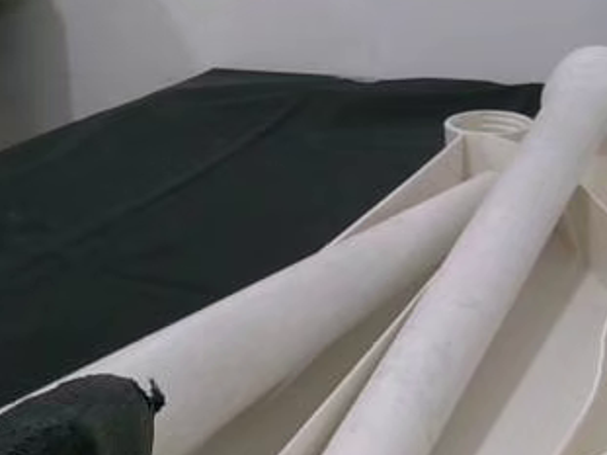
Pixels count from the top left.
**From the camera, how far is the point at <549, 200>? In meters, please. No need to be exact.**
Close to 0.35m.

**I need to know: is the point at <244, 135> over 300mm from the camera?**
yep

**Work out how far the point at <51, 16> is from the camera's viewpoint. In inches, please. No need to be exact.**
38in from the camera.

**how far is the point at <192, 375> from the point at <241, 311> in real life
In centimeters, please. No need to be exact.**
Roughly 4cm.

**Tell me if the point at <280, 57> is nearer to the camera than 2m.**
yep

